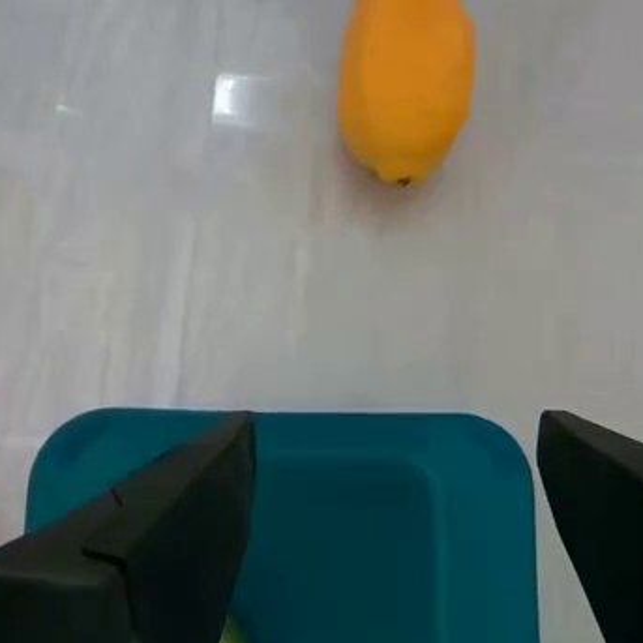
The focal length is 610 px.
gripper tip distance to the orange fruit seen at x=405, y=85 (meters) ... 0.140
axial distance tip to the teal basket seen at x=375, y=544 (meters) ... 0.079
